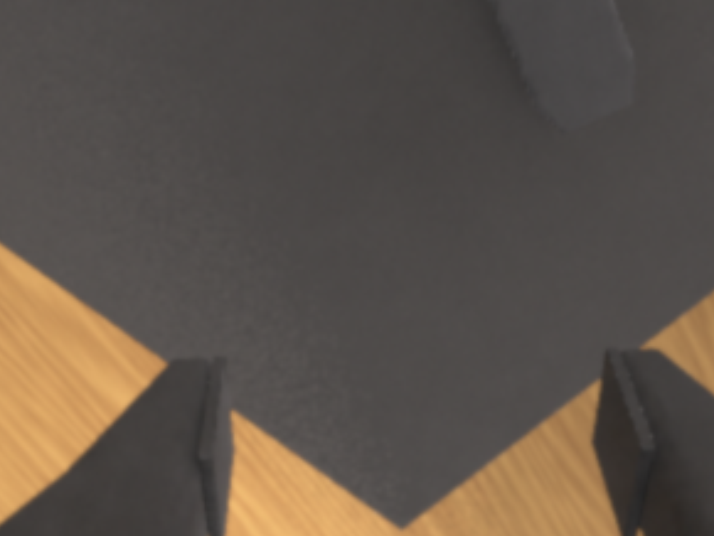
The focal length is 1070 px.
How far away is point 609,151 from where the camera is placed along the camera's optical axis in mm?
188

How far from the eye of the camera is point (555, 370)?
0.690ft

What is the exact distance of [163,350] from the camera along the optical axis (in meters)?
0.21

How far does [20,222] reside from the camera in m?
0.20

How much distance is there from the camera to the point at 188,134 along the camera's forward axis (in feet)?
0.61

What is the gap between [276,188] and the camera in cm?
19.2

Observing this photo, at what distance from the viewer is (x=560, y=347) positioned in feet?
0.68

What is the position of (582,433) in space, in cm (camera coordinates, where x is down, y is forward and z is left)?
(5.3, 33.7, -7.1)

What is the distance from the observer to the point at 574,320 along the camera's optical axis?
20.5 centimetres

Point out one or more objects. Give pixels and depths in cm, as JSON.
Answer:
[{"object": "box", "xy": [333, 65], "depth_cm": 18.1}]
